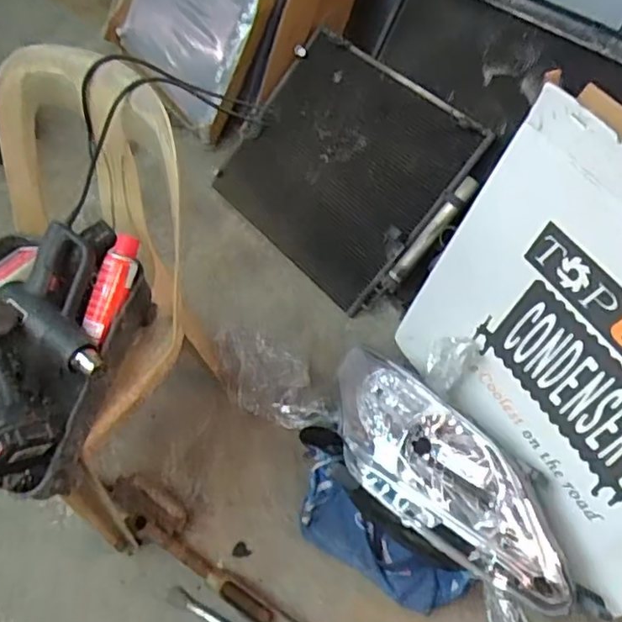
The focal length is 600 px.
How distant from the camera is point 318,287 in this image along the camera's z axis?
1481 millimetres

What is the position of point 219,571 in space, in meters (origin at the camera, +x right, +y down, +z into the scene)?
(-0.171, 0.489, 1.124)

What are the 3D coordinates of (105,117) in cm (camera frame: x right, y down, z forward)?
(-29.5, -27.9, 85.8)

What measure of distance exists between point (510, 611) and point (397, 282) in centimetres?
68.1

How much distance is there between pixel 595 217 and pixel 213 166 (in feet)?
3.246

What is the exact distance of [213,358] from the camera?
52.19 inches

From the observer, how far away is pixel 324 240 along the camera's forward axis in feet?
4.855

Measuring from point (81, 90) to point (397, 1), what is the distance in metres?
0.874

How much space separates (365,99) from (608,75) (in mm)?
516

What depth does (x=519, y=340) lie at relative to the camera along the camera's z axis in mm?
1097

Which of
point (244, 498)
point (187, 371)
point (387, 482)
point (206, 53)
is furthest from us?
point (206, 53)

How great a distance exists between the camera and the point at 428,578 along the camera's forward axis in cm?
106.4

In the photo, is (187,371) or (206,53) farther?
(206,53)

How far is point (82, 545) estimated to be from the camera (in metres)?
1.175

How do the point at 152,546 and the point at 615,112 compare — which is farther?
the point at 152,546

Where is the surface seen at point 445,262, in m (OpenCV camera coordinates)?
(0.269, -0.096, 1.200)

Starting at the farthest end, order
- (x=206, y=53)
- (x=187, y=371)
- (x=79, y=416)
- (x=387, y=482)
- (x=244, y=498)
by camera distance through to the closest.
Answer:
(x=206, y=53)
(x=187, y=371)
(x=244, y=498)
(x=387, y=482)
(x=79, y=416)

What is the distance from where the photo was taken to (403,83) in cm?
139.8

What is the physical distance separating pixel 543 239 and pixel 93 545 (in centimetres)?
101.3

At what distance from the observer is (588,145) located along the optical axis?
0.903 metres

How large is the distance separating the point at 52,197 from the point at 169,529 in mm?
1117

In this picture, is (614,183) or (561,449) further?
(561,449)

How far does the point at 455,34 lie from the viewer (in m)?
1.475
